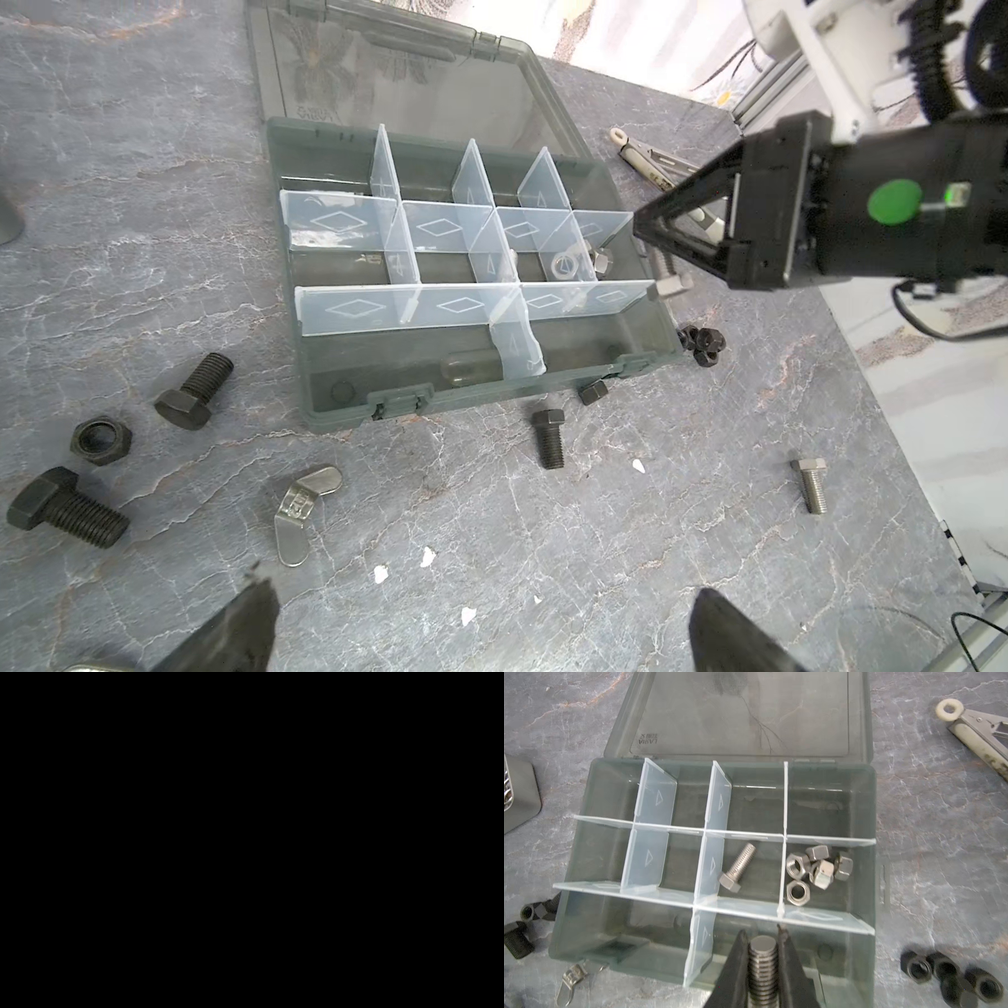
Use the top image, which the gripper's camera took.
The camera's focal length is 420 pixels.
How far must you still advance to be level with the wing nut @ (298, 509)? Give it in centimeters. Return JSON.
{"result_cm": 11.0}
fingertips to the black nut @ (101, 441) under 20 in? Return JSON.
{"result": true}
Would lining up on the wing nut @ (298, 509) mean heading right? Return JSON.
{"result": false}
